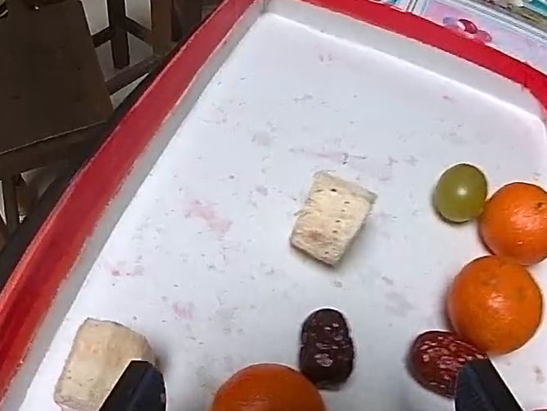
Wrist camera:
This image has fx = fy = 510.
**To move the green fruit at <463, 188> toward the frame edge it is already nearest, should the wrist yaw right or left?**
Left

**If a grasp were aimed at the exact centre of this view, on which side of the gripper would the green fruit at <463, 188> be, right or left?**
Right

